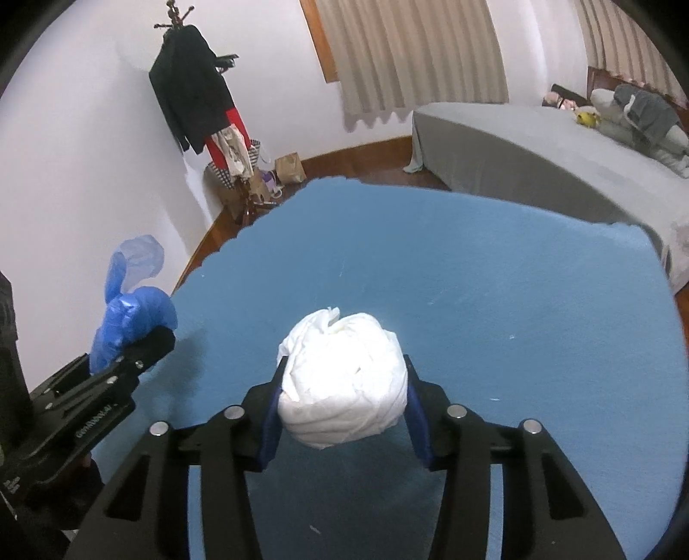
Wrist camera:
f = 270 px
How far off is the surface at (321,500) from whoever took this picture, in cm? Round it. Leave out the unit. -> 11
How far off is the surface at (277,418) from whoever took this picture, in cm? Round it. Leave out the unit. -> 9
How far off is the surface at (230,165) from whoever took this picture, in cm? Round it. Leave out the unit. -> 126
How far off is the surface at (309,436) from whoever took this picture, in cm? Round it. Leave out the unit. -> 9
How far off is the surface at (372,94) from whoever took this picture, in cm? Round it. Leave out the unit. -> 167
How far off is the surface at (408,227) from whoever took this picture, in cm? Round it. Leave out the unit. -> 27
